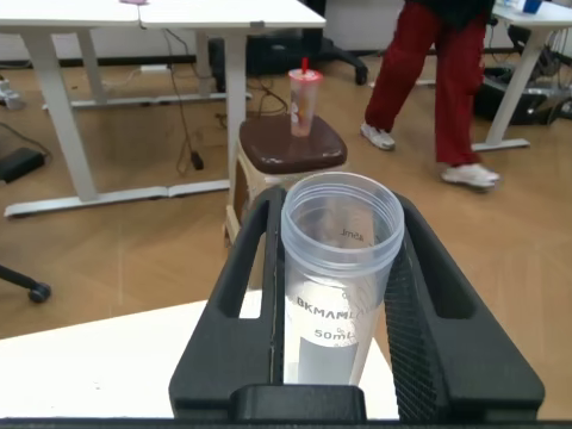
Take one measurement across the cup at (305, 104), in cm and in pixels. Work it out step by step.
True size ≈ 18.2 cm
Edges: (305, 70), (305, 136)
Size in the image = 136 - 70 = 66 px
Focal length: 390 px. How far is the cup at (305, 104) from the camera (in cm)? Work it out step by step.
Distance = focal length · true size / size in the image = 390 · 18.2 / 66 = 107.5 cm
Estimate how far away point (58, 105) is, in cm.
124.1
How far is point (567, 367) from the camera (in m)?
1.15
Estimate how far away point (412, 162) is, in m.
1.98
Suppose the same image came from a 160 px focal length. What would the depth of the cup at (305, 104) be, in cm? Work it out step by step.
Distance = focal length · true size / size in the image = 160 · 18.2 / 66 = 44.1 cm
